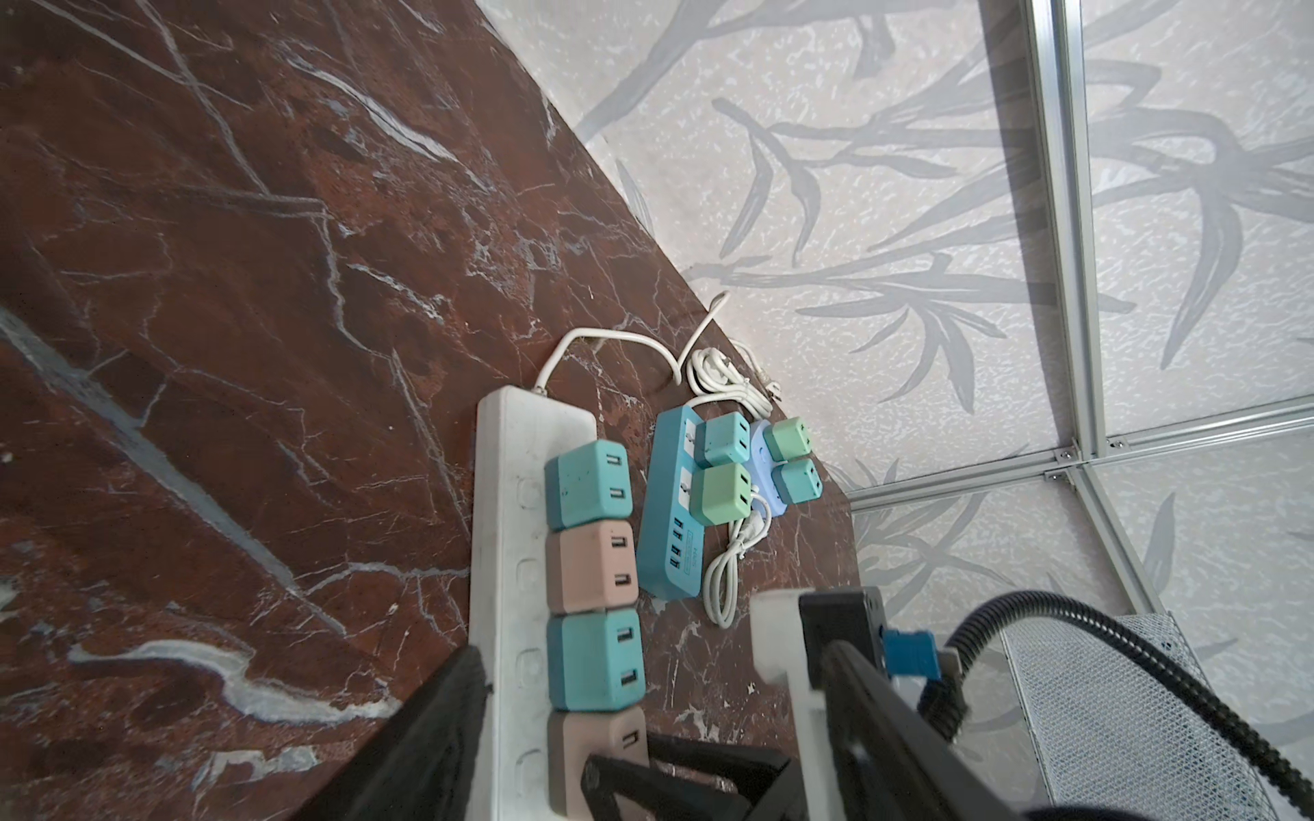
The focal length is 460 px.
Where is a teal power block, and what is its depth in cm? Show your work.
Location: (595, 648)
Edge pixels: (548, 665), (643, 658)
Size in pixels = sqrt((643 - 548)^2 + (665 - 658)^2) = 95 px
Physical size ≈ 5.0 cm
Distance from the camera = focal length * physical size / size in pixels = 460 * 5.0 / 95 = 24.2 cm
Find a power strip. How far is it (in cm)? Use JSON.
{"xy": [531, 425], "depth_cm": 28.1}
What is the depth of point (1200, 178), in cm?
46.8
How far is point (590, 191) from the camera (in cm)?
46.6
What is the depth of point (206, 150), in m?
0.21
